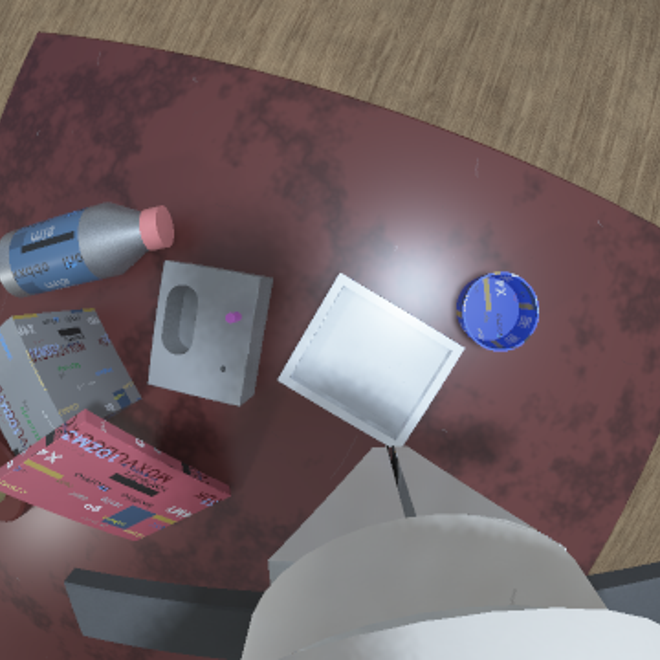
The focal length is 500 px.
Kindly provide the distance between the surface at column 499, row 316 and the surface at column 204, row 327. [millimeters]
204 mm

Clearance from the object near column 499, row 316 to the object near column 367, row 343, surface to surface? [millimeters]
8 mm

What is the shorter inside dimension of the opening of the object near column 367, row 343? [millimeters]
73 mm

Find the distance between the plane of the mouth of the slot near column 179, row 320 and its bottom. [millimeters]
30 mm

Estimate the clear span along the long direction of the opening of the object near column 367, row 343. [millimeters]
86 mm

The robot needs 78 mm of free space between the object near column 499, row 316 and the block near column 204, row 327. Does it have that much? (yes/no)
yes

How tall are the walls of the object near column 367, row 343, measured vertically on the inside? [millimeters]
14 mm

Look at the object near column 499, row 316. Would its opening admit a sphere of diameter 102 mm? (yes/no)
no

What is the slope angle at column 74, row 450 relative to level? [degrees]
48 deg

